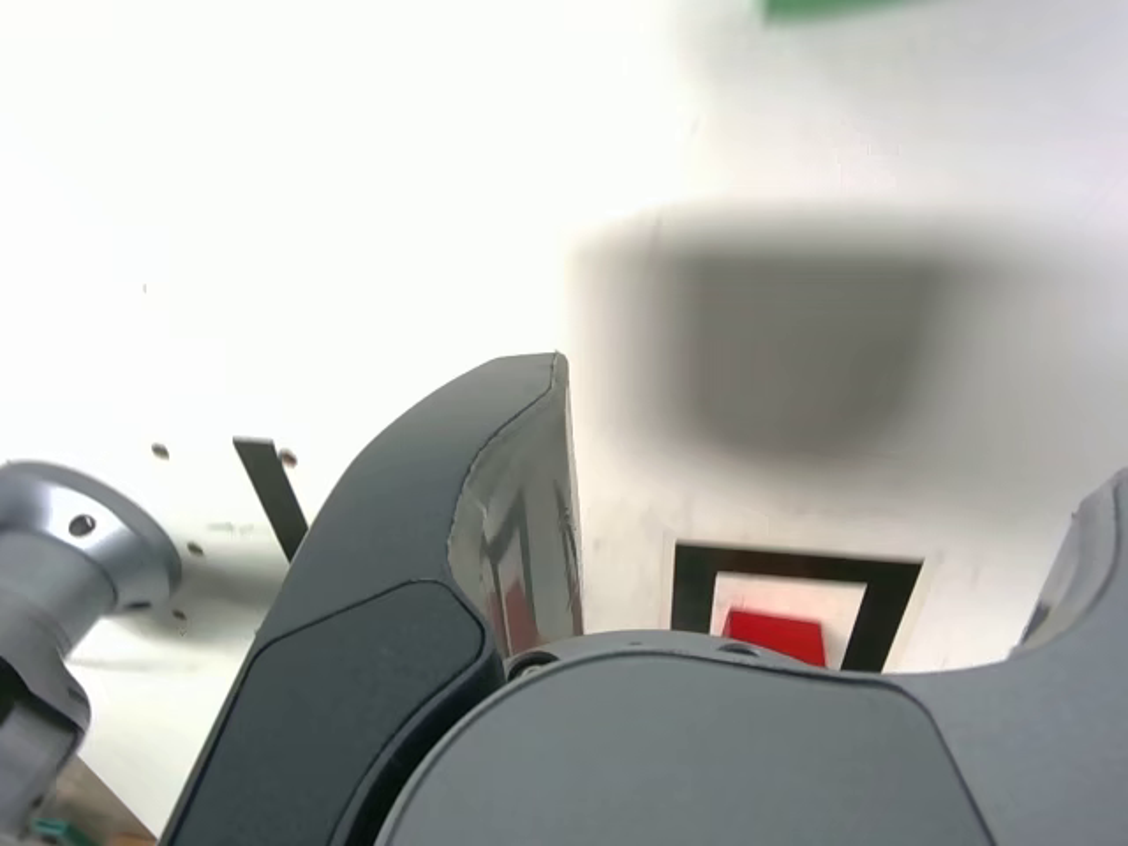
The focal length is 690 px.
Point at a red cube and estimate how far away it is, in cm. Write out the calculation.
Position in the image: (776, 631)
Edge pixels: (729, 615), (824, 646)
Apparent size = sqrt((824 - 729)^2 + (646 - 615)^2) = 100 px
Real size: about 4.4 cm
Distance from the camera = focal length * real size / apparent size = 690 * 4.4 / 100 = 30.4 cm
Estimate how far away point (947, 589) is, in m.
0.278
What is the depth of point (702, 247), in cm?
20.9
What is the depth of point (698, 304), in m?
0.221
